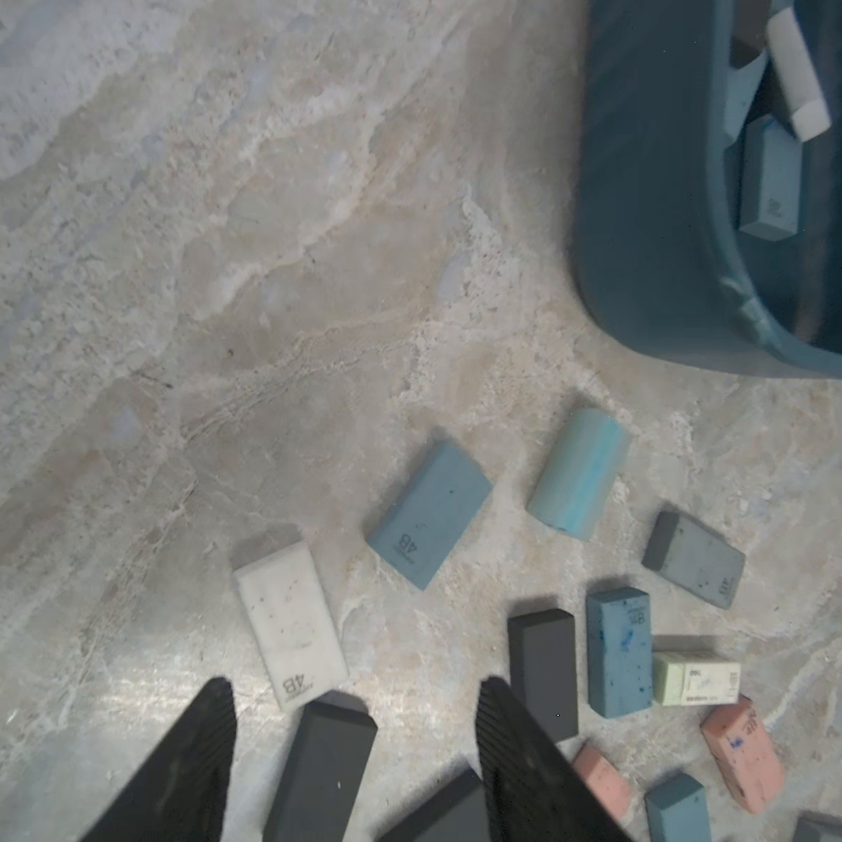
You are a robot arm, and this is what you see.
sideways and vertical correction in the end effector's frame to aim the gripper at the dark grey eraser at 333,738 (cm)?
Move the gripper 0.8 centimetres to the left and 6.7 centimetres down.
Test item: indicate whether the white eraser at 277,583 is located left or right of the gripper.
Hmm, left.
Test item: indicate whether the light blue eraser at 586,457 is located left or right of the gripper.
Hmm, right.
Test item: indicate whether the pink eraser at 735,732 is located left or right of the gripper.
Hmm, right.
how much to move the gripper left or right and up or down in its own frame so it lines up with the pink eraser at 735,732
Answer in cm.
The in-plane displacement from the gripper axis to the pink eraser at 735,732 amounts to 16.6 centimetres to the right and 11.7 centimetres down.
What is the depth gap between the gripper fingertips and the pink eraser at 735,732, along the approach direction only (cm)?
The pink eraser at 735,732: 6.6 centimetres.
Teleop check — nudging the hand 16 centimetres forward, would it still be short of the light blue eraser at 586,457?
no
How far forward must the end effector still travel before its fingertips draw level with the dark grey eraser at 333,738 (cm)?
3.3 centimetres more.
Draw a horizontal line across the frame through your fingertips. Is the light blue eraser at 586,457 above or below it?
In the frame, the light blue eraser at 586,457 is above the fingertips.
